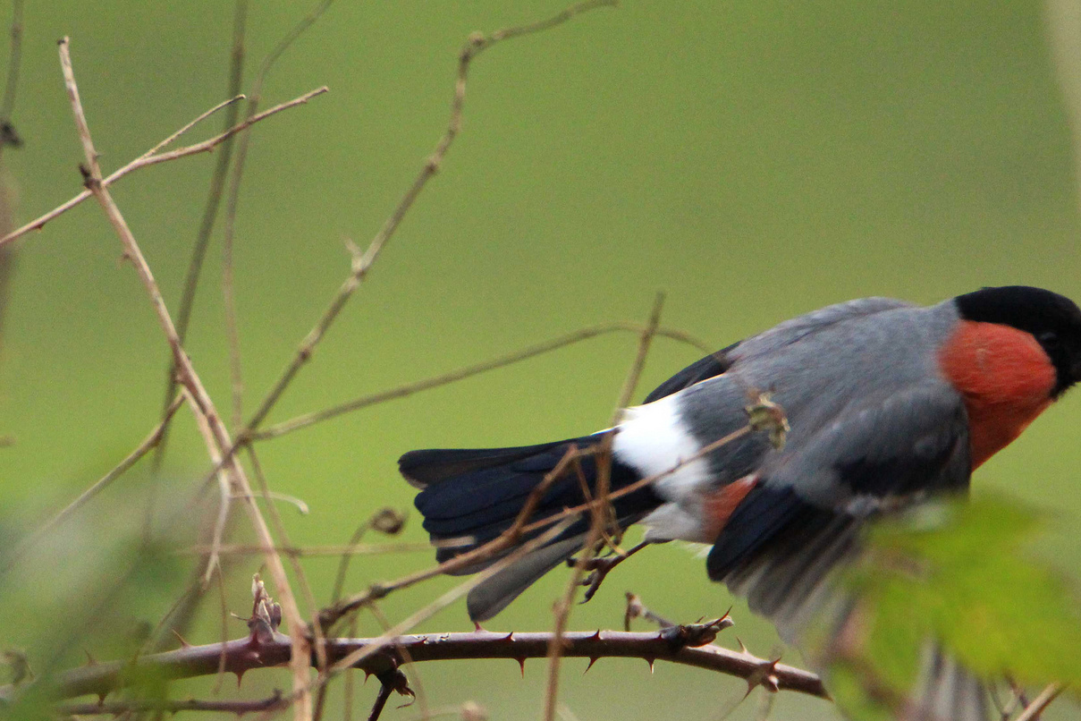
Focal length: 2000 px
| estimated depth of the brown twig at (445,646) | 0.36 m |
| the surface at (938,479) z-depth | 0.49 m |
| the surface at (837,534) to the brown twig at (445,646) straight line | 0.14 m |
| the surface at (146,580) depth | 0.29 m |
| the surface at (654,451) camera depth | 0.51 m |
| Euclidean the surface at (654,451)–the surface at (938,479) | 0.07 m |
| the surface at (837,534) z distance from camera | 0.47 m |
